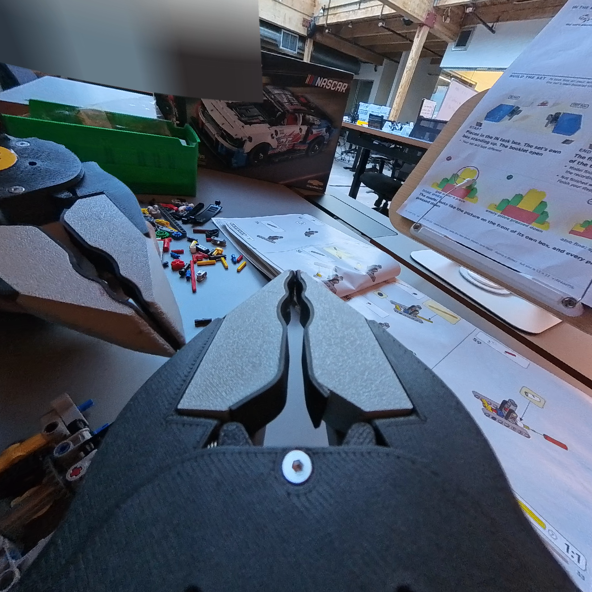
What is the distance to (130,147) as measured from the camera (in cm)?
41.5

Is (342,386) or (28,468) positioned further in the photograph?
(28,468)

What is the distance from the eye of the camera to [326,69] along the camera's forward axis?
0.55 meters

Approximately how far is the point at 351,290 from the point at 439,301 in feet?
0.47

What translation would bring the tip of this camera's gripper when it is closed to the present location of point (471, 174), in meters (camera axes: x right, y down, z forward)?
(0.253, -0.162, 0.206)

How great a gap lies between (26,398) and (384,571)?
0.776 ft

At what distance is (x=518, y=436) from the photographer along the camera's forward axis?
208 millimetres

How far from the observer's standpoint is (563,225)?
0.29 metres

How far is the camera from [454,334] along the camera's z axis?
30.0 cm

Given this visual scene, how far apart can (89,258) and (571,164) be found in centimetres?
48.6

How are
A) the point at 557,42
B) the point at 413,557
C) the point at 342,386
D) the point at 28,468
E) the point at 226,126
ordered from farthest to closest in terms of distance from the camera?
the point at 226,126 > the point at 557,42 > the point at 28,468 > the point at 342,386 > the point at 413,557

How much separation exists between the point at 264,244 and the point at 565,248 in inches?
14.57

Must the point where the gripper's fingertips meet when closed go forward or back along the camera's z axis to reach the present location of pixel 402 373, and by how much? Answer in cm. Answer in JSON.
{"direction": "back", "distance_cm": 7.8}

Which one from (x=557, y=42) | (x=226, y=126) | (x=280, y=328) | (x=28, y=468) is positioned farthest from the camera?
(x=226, y=126)

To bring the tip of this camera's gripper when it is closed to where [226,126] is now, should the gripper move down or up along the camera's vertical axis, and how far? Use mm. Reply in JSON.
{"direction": "up", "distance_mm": 415}

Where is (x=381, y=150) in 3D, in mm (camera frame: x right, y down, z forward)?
(667, -1143, 1945)

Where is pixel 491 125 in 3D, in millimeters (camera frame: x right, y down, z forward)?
(277, -242, 352)

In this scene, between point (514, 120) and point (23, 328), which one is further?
point (514, 120)

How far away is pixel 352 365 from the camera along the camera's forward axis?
7.7 cm

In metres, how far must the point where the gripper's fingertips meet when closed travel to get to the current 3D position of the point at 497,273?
0.30

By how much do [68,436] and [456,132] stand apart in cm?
55.1

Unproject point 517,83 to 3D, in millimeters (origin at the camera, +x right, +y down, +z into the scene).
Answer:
(307, -294, 343)

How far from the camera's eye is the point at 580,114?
0.30m

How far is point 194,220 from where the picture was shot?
408 mm

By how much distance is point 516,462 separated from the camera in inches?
7.50

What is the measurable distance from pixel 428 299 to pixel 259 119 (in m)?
0.59

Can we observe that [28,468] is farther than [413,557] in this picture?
Yes
